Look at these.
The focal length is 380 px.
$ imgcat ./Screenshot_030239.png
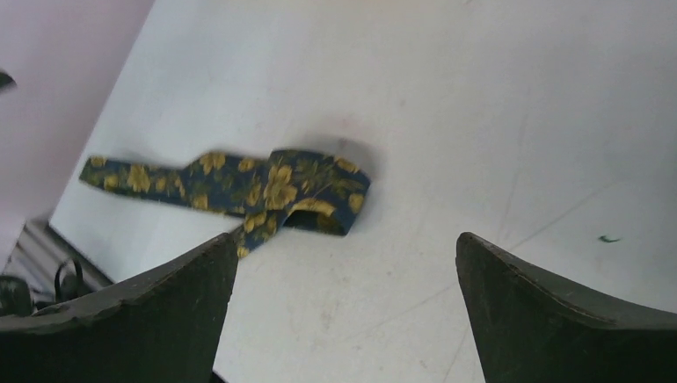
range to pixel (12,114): 624 mm.
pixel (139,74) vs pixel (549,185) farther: Pixel (139,74).
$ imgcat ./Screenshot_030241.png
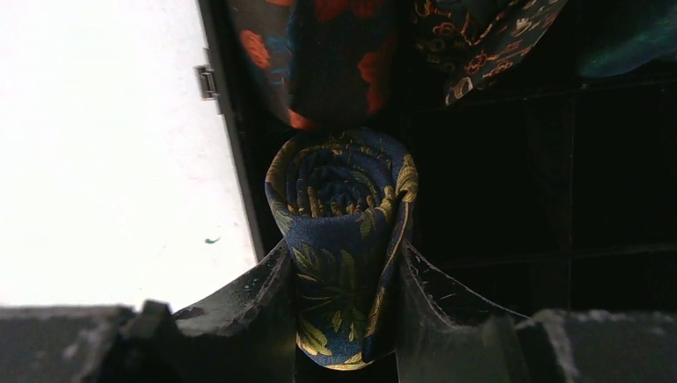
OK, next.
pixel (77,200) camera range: 288 mm.
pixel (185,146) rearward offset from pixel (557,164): 71 mm.
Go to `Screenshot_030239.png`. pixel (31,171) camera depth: 665 mm.
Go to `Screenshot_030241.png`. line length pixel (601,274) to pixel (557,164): 68 mm.
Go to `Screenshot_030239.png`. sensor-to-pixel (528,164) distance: 292 mm.
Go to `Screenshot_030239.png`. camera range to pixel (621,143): 265 mm.
